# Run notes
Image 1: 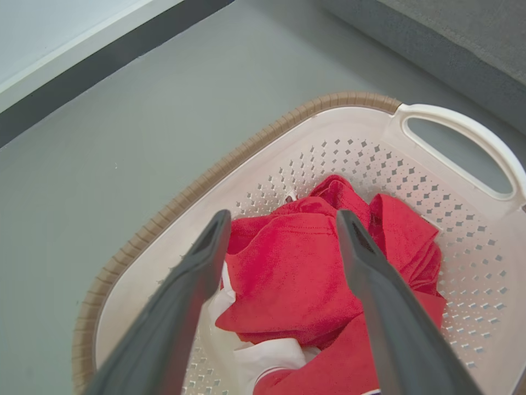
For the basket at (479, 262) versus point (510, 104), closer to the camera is the basket at (479, 262).
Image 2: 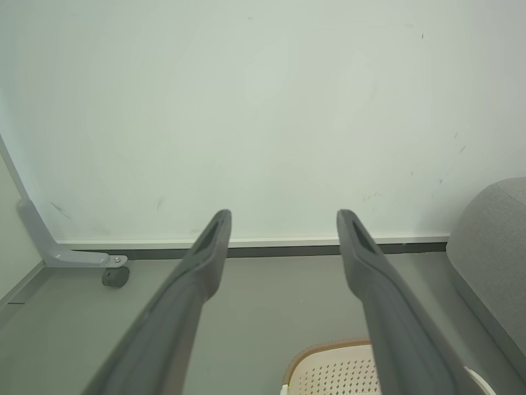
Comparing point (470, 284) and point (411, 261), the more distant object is point (411, 261).
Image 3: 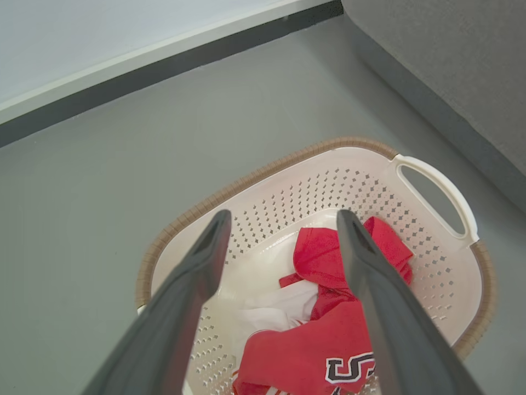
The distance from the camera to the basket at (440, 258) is 27.5 cm.
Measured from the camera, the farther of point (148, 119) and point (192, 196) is point (148, 119).
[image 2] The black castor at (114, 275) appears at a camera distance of 68.3 cm.
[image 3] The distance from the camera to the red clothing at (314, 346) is 25.2 cm.
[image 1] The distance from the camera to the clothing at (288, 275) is 23.2 cm.
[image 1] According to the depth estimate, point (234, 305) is 25.2 cm from the camera.
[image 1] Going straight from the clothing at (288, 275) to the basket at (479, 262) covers 17.0 cm.
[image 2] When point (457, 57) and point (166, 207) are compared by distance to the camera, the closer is point (457, 57).
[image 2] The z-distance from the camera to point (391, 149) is 65.3 cm.
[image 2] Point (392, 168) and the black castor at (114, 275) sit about 76.6 cm from each other.
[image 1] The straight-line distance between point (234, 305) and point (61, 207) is 29.0 cm.
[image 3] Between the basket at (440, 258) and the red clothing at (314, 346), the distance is 16.9 cm.
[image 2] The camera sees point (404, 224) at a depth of 76.5 cm.
